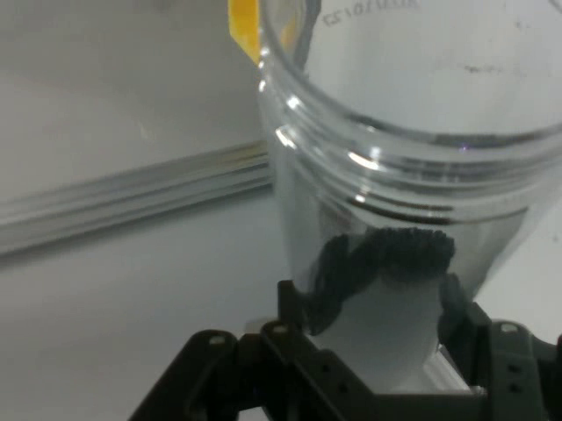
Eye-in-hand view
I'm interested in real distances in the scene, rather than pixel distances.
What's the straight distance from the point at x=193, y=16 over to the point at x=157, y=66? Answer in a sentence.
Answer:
The point at x=157, y=66 lies at a distance from the point at x=193, y=16 of about 0.272 meters.
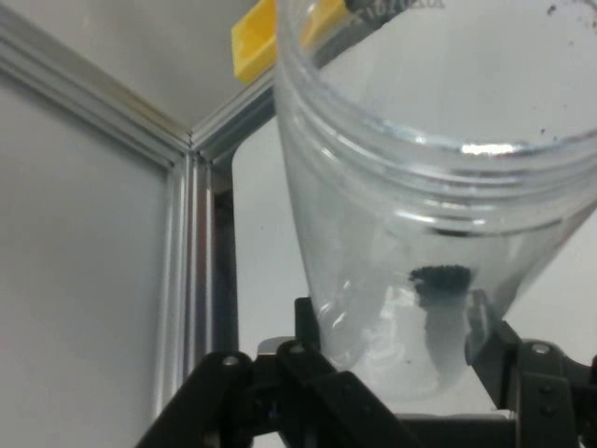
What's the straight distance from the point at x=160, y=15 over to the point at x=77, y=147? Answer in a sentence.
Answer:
The point at x=77, y=147 lies at a distance from the point at x=160, y=15 of about 0.523 meters.
